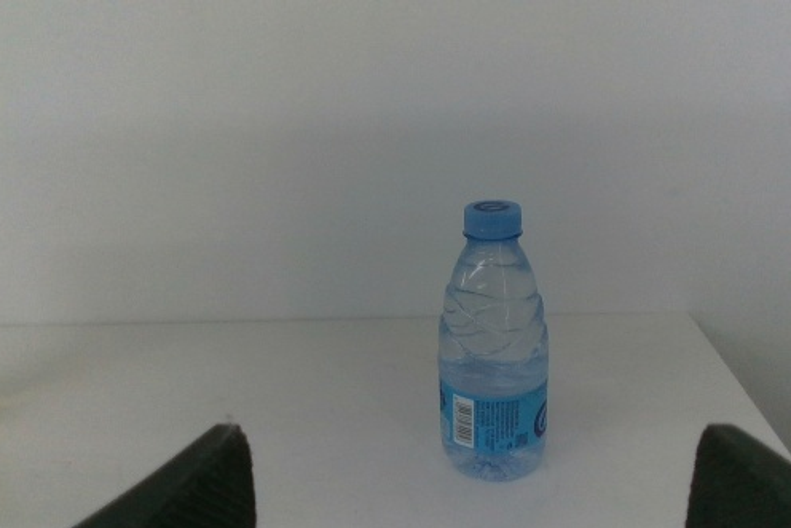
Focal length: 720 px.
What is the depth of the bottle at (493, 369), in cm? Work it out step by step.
Physical size ≈ 16.2 cm
Opposite edges: (493, 201), (493, 480)
Apparent size = 480 - 201 = 279 px
Distance from the camera = focal length · physical size / apparent size = 720 · 16.2 / 279 = 41.8 cm
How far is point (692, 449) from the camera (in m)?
0.450
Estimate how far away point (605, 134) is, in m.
0.576
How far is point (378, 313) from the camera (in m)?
0.644
